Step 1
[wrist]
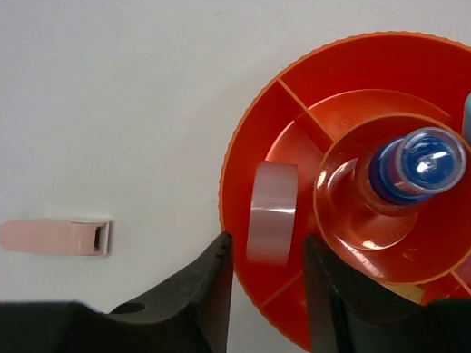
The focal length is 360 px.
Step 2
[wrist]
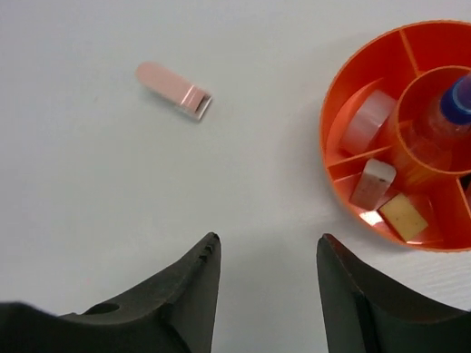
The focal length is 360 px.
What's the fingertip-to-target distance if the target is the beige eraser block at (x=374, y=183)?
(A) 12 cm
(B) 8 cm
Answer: A
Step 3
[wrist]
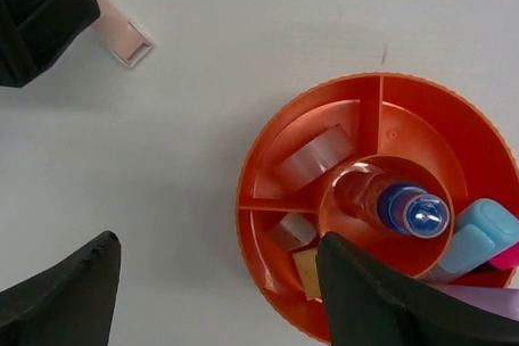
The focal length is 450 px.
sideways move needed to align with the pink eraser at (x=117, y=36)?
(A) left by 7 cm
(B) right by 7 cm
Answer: A
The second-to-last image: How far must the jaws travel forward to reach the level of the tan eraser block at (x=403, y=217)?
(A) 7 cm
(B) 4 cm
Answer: A
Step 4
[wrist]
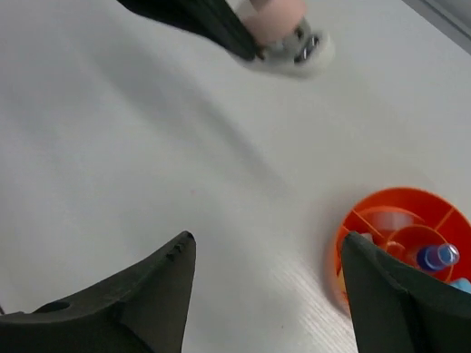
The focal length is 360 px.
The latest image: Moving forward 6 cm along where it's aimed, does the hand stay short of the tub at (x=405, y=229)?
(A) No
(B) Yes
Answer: B
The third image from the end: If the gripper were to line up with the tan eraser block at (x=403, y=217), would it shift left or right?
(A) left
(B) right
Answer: B
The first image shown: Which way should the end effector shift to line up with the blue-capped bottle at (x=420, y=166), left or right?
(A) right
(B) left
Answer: A
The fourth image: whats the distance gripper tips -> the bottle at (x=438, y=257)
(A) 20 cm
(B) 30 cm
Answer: A
